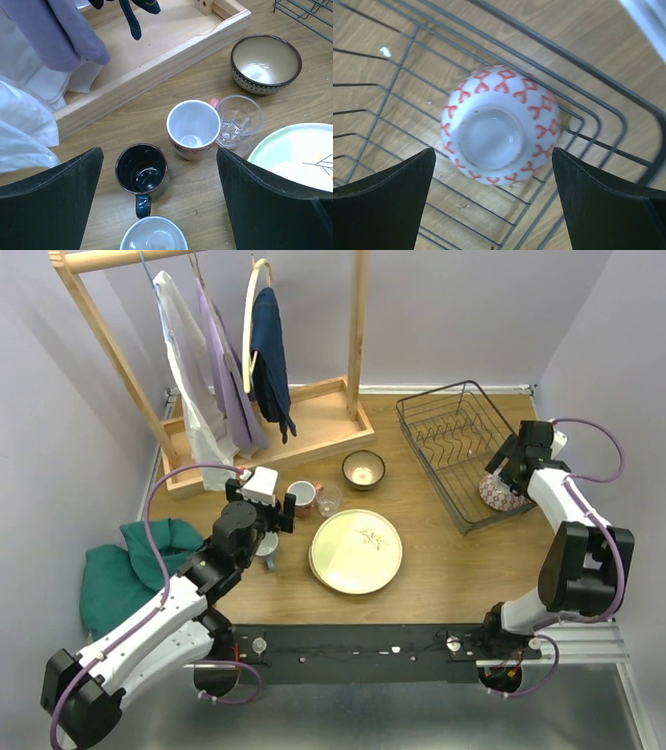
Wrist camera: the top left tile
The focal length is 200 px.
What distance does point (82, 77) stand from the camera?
394 millimetres

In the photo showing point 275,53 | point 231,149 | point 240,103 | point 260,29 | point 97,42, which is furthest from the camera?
point 260,29

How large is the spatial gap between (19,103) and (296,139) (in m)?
0.320

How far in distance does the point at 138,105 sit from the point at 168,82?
0.073 m

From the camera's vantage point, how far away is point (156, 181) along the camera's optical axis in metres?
0.310

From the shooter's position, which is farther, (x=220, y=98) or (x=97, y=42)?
(x=220, y=98)

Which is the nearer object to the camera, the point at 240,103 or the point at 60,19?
the point at 60,19

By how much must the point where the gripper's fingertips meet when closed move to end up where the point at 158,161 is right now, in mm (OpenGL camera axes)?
(-7, -28, -137)

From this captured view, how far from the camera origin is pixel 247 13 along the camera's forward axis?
39.5 centimetres

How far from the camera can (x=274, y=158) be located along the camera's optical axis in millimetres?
275

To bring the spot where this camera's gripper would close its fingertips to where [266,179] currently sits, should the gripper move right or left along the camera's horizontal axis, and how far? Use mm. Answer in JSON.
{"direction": "right", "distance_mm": 49}

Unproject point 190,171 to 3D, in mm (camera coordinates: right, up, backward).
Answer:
(35, -68, -320)

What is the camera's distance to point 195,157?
0.291m

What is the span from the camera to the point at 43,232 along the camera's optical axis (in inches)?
3.19

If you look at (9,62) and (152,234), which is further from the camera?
(9,62)

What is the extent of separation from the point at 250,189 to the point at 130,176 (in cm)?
22.0

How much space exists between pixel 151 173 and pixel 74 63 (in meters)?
0.190

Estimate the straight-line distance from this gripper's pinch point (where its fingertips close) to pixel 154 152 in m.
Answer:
0.118

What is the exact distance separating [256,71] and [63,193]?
0.362 m

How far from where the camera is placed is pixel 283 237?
0.220ft

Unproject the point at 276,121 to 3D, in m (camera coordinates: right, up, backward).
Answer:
(0.186, 0.009, -0.347)

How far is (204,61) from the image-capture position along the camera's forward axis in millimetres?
415

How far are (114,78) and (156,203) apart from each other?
0.825 ft

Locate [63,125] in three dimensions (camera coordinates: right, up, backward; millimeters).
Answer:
(-171, 4, -331)

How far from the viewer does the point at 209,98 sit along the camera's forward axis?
37.6 centimetres

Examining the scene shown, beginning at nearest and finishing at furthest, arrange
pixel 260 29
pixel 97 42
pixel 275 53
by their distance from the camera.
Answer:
pixel 97 42 → pixel 275 53 → pixel 260 29

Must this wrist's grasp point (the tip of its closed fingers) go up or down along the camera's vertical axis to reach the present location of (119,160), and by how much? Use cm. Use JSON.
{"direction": "down", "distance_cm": 2.1}
